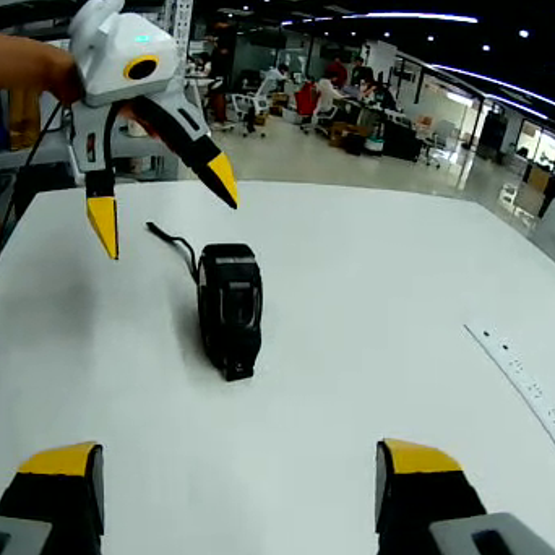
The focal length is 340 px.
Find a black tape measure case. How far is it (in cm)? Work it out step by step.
Location: (228, 268)
Opposite edges: (230, 244), (230, 380)
Span in pixels = 380 - 244 = 136 px
Real span ≈ 11.1 cm
Depth = focal length × real span / span in pixels = 340 × 11.1 / 136 = 27.8 cm
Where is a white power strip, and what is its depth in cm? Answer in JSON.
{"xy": [502, 349], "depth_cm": 34.2}
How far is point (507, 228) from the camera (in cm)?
75.6
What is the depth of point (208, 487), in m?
0.200
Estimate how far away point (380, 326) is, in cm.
35.4
